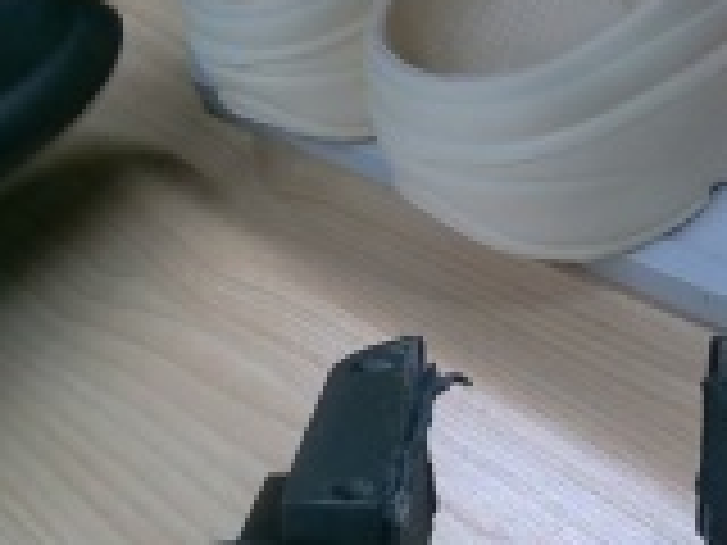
What is the true 3D distance from the spot at pixel 483,479 to the spot at pixel 393,315 in millimetres? Tell me briefly.
Answer: 59 mm or so.
I'd like the distance from the camera to the spot at pixel 238,106. Answer in millimetres. Tell me briefly.
Answer: I'd say 302 mm.
Tell me the distance from the camera to the spot at pixel 447,488. Answer in millimetres. Tell me briefly.
Answer: The depth is 222 mm.
Could you figure out which of the spot at pixel 393,315 and the spot at pixel 483,479 is farther away? Tell me briefly.
Answer: The spot at pixel 393,315 is deeper.
Estimate the camera's range to the spot at pixel 24,229. Answer in millimetres. Tell me briefly.
Answer: It's about 349 mm away.
Tell me the distance between the spot at pixel 579,206 and the spot at pixel 43,538. Answer in millimetres. Tell me briefly.
Answer: Just about 158 mm.
Is the spot at pixel 579,206 less than 300 mm out from the lens?
Answer: Yes
Estimate the distance from the camera to the spot at pixel 43,538. Answer in millimetres. Tell me briefly.
Answer: Roughly 257 mm from the viewpoint.
